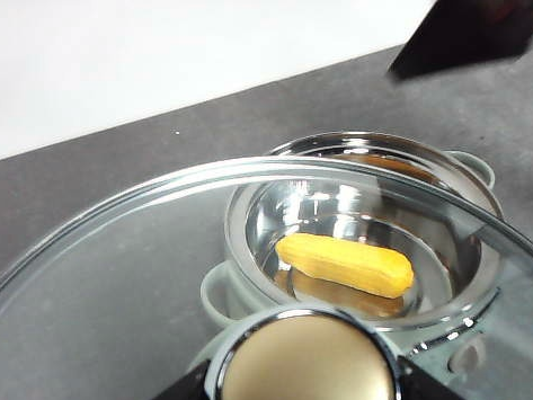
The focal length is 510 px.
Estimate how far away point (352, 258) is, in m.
0.477
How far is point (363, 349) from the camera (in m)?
0.109
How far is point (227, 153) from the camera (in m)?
0.712
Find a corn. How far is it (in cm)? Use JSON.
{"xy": [372, 269], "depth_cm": 47.3}
